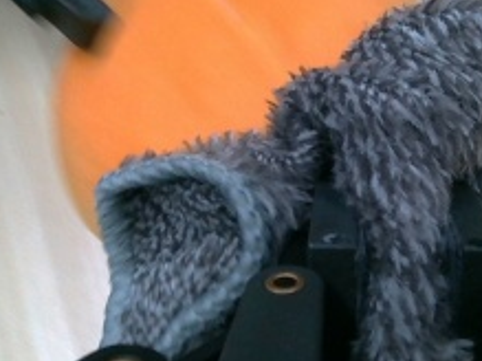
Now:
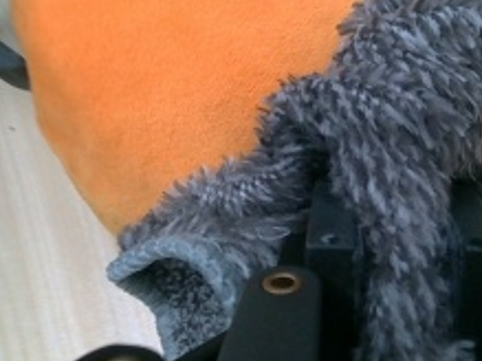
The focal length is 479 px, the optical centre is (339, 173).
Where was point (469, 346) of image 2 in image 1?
on the gripper
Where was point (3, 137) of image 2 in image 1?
out of view
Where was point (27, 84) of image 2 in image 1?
moved
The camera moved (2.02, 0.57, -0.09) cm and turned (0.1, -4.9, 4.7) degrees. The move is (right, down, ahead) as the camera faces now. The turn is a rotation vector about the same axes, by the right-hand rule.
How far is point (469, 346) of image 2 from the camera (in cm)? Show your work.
Match in image 1: it moves with the camera, so can't triangulate
Estimated depth: about 7.6 cm
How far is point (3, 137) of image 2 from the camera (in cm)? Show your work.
Match in image 1: out of view, so can't triangulate
Estimated depth: about 23.9 cm
